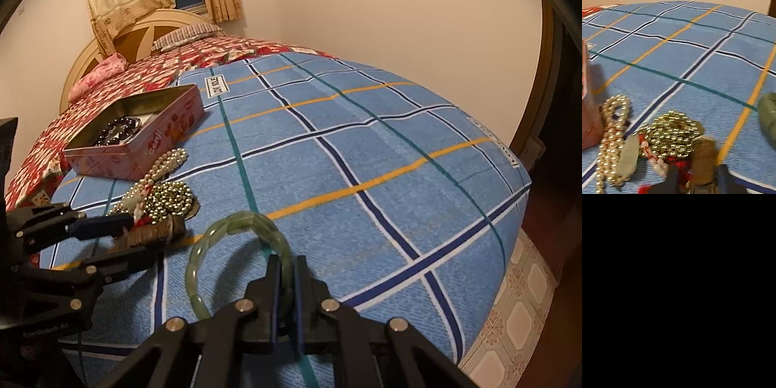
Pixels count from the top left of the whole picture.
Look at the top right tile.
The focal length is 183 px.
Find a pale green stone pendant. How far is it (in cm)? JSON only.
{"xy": [628, 159], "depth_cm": 12.8}
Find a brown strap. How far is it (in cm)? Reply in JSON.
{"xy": [701, 180], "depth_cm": 10.9}
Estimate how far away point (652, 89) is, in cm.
18.9
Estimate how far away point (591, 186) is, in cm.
11.8
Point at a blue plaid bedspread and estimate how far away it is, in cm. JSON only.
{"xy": [710, 61], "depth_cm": 22.4}
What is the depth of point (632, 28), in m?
0.293
